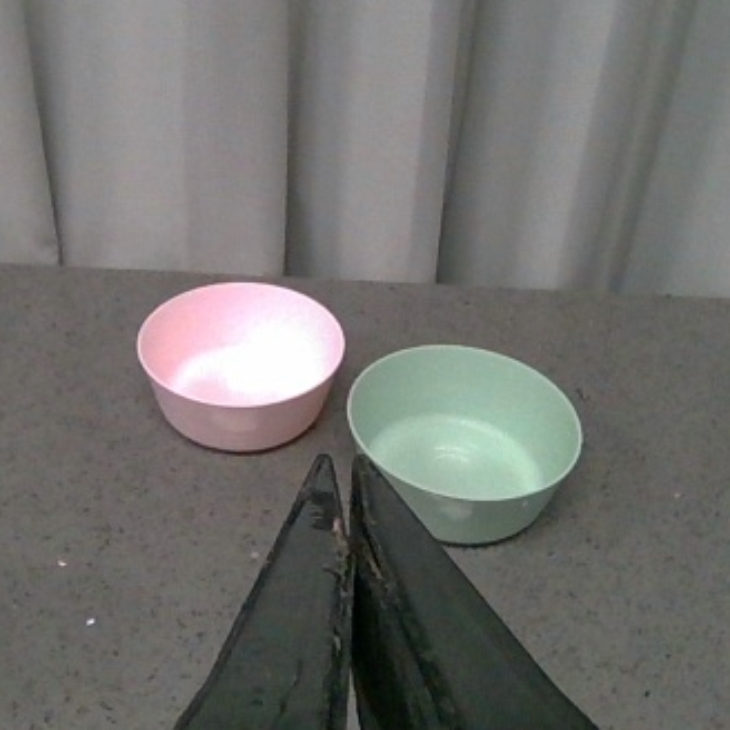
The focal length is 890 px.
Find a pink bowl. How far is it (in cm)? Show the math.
Location: (241, 357)
Endpoints: (143, 367), (337, 367)
Apparent span = 337 - 143 = 194 px
Actual span ≈ 11.3 cm
Distance from the camera = focal length · actual span / apparent span = 890 · 11.3 / 194 = 51.8 cm
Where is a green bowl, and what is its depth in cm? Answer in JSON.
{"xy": [475, 437], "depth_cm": 50.1}
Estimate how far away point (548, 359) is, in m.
0.576
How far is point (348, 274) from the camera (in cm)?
66.9
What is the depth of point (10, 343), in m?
0.590
